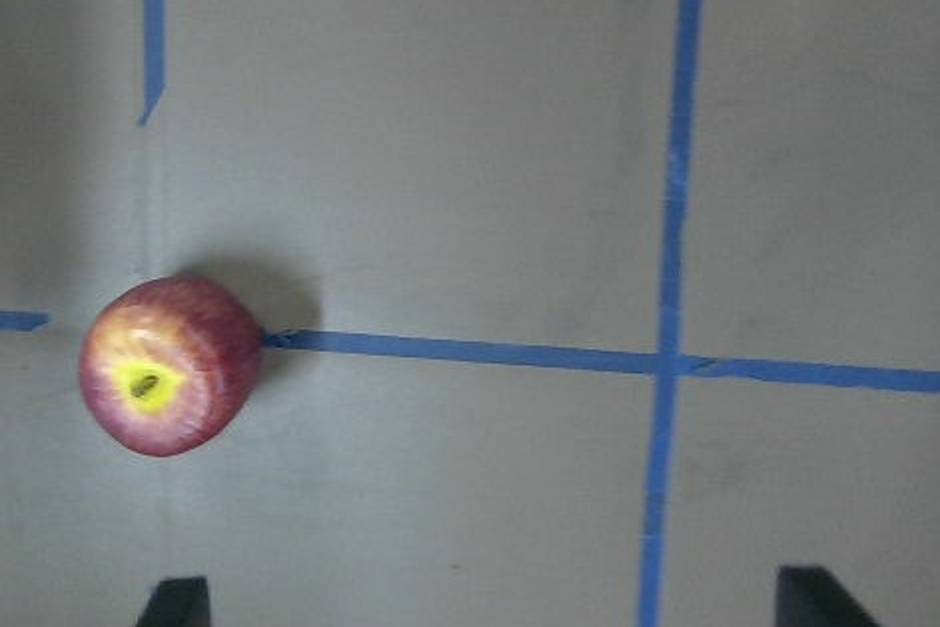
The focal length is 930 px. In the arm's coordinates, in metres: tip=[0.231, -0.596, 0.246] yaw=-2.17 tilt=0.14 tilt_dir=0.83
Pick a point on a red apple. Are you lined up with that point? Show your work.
Red apple: at (168, 364)
Going straight down, the gripper lands at: (530, 330)
Error right in the image ≈ -0.151 m
Error up in the image ≈ -0.006 m
Image right, in the arm's axes = (cos(yaw), sin(yaw)) = (cos(-2.17), sin(-2.17)) = (-0.564, -0.826)
Image up, in the arm's axes = (-sin(yaw), cos(yaw)) = (0.826, -0.564)
Move = error right * image right + error up * image up = -0.151 * (-0.564, -0.826) + (-0.006) * (0.826, -0.564) = (0.080, 0.128) m
Goal = tip + move = (0.231, -0.596) + (0.080, 0.128) = (0.311, -0.468) m
Distance to move = sqrt(0.080^2 + 0.128^2) = 0.151 m
Lined up (within 0.02 m)? 0.151 >= 0.02, so no
